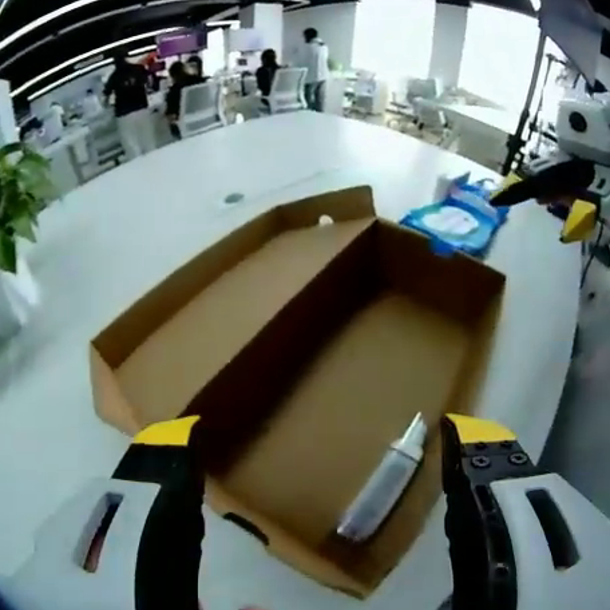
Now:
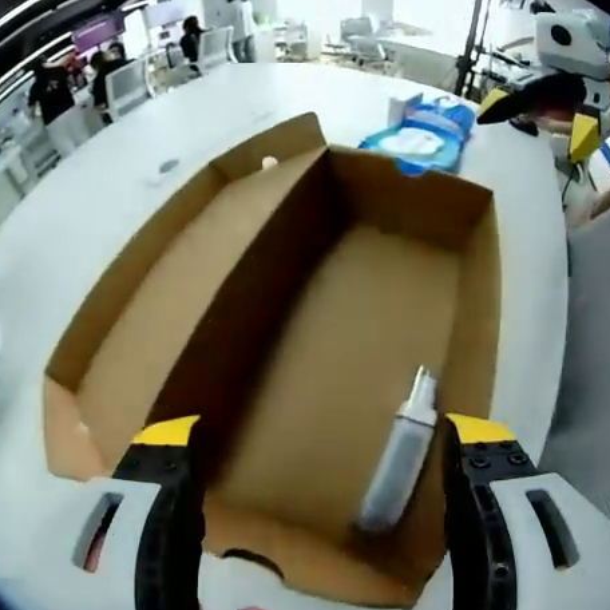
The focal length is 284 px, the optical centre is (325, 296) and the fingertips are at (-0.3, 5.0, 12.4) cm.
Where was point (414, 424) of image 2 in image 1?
[402, 457]
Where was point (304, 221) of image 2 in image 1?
[345, 280]
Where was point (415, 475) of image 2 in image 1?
[394, 499]
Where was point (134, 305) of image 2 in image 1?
[183, 316]
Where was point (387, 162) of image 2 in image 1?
[423, 240]
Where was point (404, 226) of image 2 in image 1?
[428, 299]
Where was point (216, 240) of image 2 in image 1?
[268, 279]
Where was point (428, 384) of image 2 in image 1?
[421, 428]
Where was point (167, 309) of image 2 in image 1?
[219, 327]
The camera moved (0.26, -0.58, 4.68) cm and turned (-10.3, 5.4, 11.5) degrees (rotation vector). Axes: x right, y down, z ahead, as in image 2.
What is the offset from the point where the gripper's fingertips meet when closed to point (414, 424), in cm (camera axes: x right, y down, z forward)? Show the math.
Match in image 1: (402, 457)
Lens distortion: too large to triangulate
Depth by eye ≈ 16.5 cm
Right of the camera ≈ 5.8 cm
Down from the camera ≈ 8.3 cm
Offset = (right, down, depth) - fingertips = (5.8, 8.3, 16.5) - (-0.3, 5.0, 12.4) = (6.1, 3.3, 4.1) cm
Would the fingertips close on that exact spot? no
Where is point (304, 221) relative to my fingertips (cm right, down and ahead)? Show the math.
Match in image 1: (345, 280)
Lens distortion: small
Without the rotation = (345, 280) rotated by (10.3, -5.4, -11.5) degrees = (310, 227)
Parallax in x = 310 - 304 = 6 px, too small to triangulate
Depth by eye ≈ 23.0 cm
Right of the camera ≈ -1.7 cm
Down from the camera ≈ -6.3 cm
Offset = (right, down, depth) - fingertips = (-1.7, -6.3, 23.0) - (-0.3, 5.0, 12.4) = (-1.4, -11.3, 10.6) cm
Would the fingertips close on that exact spot? no
